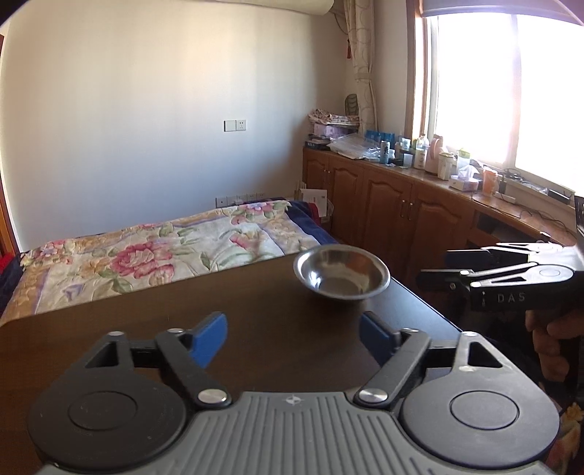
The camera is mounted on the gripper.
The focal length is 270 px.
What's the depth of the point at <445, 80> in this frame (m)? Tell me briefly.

Around 1.29 m.

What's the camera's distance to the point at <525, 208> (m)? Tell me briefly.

Roughly 0.95 m from the viewpoint.

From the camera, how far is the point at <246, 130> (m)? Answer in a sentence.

It's 1.81 m away.

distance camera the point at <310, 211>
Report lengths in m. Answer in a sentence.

I'd say 1.34 m.

